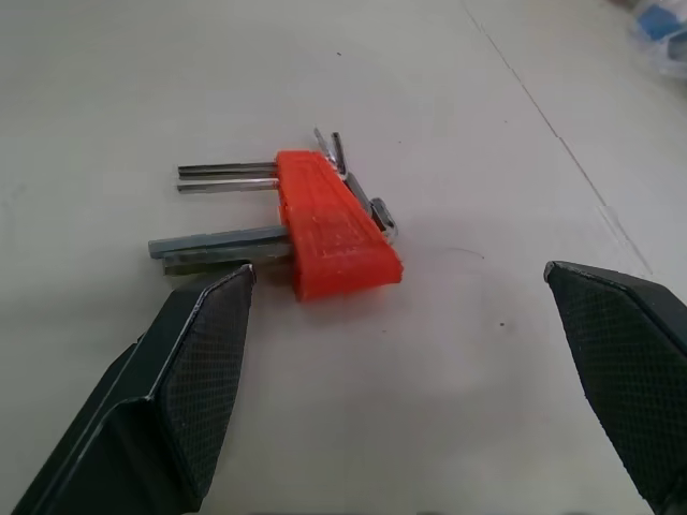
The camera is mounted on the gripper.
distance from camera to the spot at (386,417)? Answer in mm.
Looks like 106 millimetres.
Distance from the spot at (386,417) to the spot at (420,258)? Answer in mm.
I'd say 53 millimetres.
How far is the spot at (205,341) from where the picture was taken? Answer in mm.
The spot at (205,341) sits about 72 millimetres away.
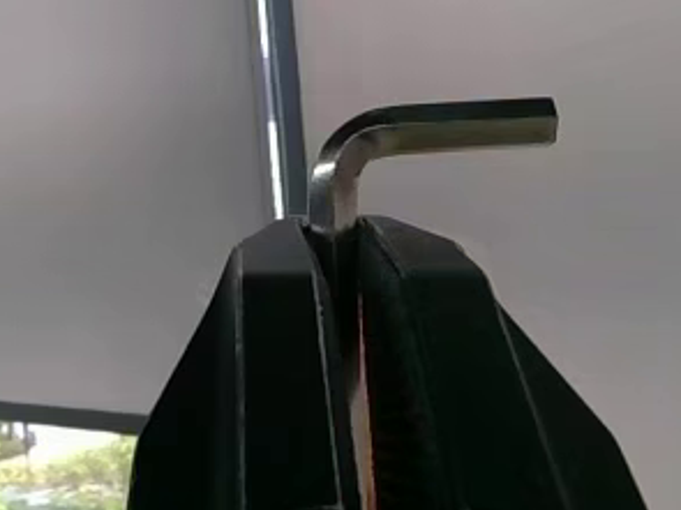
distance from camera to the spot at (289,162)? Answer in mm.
Looks like 755 millimetres.
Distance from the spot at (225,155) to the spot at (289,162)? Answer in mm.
I'd say 65 millimetres.
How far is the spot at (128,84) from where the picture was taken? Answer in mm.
The spot at (128,84) sits about 810 millimetres away.
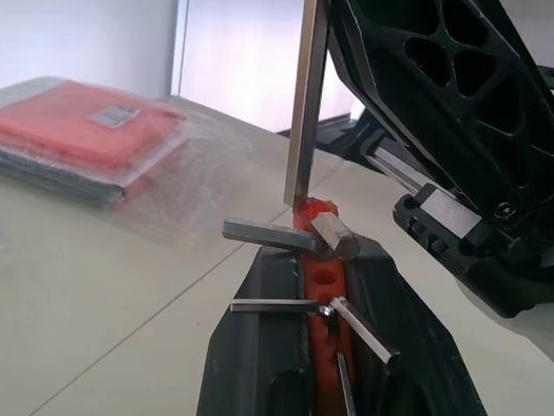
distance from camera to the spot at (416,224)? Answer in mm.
Looks like 110 millimetres.
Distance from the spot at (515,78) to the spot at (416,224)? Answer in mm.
I'd say 45 millimetres.
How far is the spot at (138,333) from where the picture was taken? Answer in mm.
The spot at (138,333) sits about 323 millimetres away.
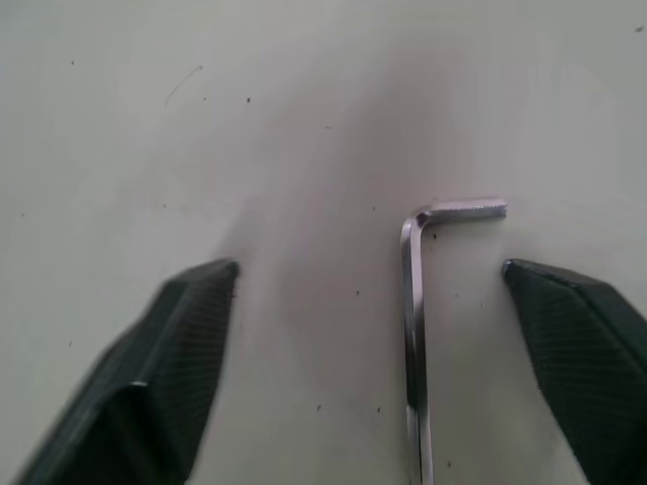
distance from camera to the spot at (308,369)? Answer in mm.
Looks like 106 millimetres.
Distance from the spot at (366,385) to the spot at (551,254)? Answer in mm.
I'd say 60 millimetres.
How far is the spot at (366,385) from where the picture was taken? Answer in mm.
The spot at (366,385) sits about 102 millimetres away.
